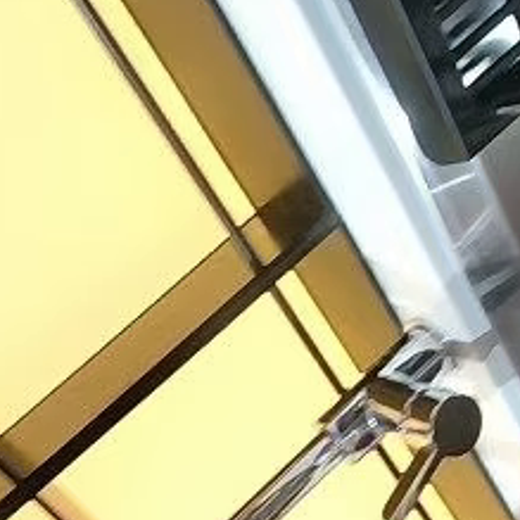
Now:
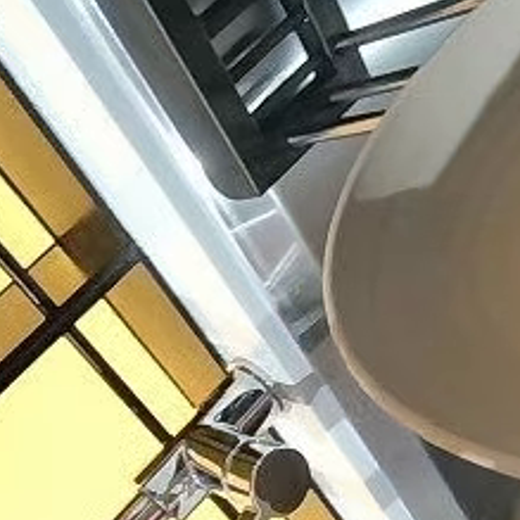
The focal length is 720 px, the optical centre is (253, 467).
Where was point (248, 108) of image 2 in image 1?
[464, 82]
